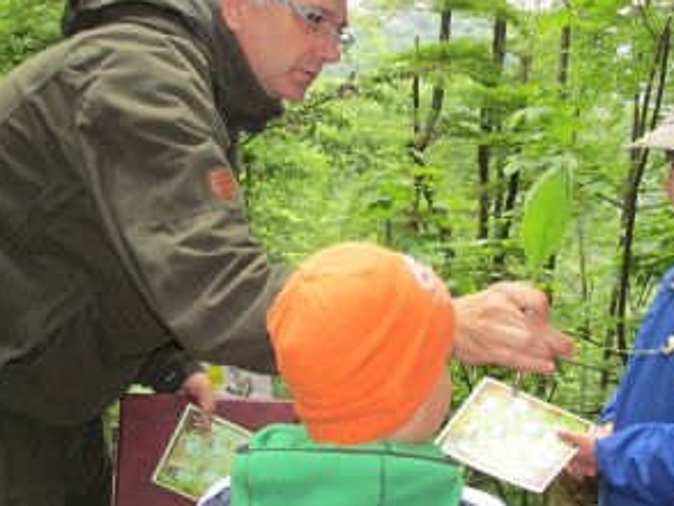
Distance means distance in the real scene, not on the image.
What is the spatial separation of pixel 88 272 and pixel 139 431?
67 cm

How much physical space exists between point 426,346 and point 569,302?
473 centimetres

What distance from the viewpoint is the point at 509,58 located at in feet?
56.0

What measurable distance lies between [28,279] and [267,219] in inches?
456

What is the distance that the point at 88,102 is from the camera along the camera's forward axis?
76.9 inches

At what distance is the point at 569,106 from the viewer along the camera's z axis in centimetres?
492

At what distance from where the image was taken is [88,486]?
8.78 ft

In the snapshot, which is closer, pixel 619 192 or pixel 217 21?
pixel 217 21

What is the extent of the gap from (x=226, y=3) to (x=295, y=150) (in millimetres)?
10153

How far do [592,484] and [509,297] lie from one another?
4.73 m

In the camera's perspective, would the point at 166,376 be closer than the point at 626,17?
Yes

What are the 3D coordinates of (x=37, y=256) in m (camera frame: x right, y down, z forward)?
(-0.73, 0.01, 2.23)

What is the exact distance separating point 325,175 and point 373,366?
12.4 metres

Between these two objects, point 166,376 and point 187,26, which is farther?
point 166,376

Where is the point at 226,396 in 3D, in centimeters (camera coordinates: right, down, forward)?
(-35, 46, 286)

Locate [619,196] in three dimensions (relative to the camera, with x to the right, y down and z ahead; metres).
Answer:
(1.76, -0.35, 5.34)

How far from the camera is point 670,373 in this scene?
7.79ft

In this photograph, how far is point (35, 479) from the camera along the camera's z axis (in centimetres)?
236

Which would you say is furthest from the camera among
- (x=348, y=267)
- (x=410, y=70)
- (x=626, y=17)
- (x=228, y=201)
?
(x=410, y=70)

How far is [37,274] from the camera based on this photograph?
2.22 meters

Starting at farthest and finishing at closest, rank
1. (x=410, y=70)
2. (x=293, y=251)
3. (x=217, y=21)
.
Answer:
1. (x=293, y=251)
2. (x=410, y=70)
3. (x=217, y=21)

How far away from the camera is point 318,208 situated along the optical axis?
840 inches

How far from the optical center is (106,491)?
2759mm
